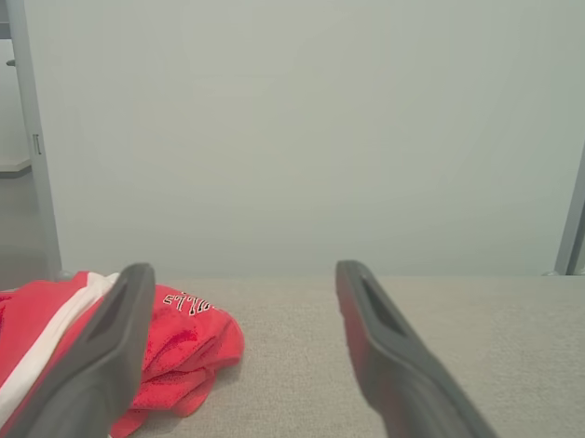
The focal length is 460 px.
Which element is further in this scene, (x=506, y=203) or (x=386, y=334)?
(x=506, y=203)

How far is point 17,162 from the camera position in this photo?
252.7 cm

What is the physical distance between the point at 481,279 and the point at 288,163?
37.6cm

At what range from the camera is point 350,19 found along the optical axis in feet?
2.434

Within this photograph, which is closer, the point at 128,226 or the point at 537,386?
the point at 537,386

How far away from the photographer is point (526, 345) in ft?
1.334

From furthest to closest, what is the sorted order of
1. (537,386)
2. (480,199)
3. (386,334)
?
(480,199) > (537,386) > (386,334)

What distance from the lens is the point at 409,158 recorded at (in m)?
0.823

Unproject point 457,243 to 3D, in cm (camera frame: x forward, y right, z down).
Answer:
(88.4, 30.5, 4.5)

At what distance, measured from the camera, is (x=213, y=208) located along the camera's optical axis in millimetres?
813

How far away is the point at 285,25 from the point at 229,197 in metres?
0.293

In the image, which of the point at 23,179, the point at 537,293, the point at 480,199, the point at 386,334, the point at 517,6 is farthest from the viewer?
the point at 23,179

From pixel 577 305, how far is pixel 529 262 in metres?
0.455

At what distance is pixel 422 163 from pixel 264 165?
10.85 inches

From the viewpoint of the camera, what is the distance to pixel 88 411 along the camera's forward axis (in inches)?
2.58

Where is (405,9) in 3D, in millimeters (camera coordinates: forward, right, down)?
(747, 175, -328)

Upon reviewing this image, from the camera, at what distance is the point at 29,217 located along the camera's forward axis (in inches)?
75.24

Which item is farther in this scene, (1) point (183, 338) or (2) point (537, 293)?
(2) point (537, 293)

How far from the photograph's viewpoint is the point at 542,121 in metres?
0.828

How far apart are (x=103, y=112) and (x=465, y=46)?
59.6 cm

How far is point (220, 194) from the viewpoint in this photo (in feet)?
2.641

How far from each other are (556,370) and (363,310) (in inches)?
14.14

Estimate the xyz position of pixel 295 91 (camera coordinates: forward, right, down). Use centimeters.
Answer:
(76.7, 0.4, -20.9)
